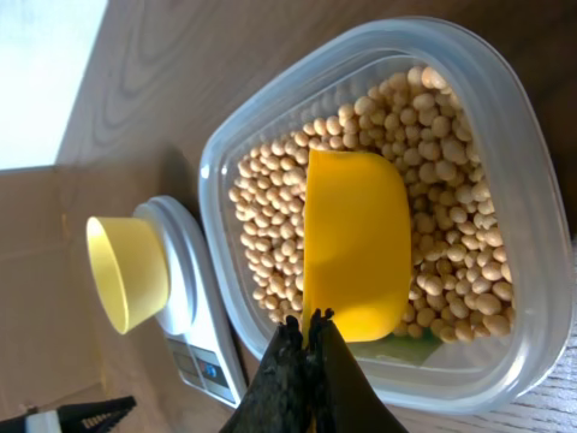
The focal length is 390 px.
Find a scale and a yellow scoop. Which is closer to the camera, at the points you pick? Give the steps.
Scale: at (192, 314), depth ≈ 37.9 cm
Yellow scoop: at (358, 215), depth ≈ 10.8 cm
Compare the depths: 10.8 < 37.9
Closer: yellow scoop
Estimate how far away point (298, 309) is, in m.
0.18
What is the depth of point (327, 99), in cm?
14.5
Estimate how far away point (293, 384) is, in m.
0.07
